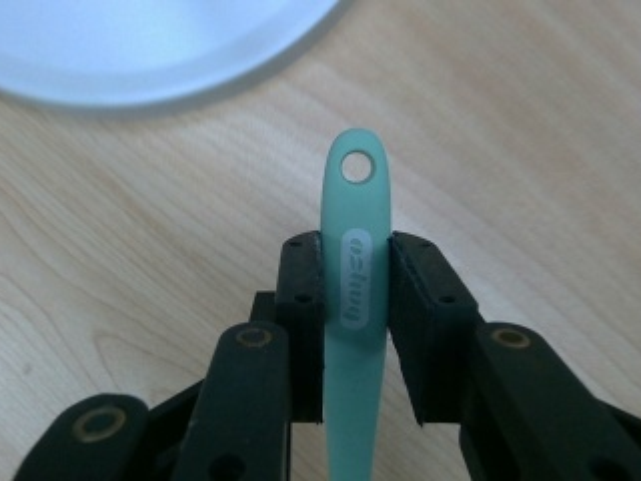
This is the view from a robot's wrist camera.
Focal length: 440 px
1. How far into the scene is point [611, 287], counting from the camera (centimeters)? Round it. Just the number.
16
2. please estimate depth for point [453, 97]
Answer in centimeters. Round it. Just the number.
16
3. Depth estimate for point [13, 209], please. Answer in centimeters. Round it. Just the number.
16
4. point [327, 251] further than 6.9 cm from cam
Yep.
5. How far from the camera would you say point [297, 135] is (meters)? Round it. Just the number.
0.16
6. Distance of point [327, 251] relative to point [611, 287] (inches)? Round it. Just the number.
5
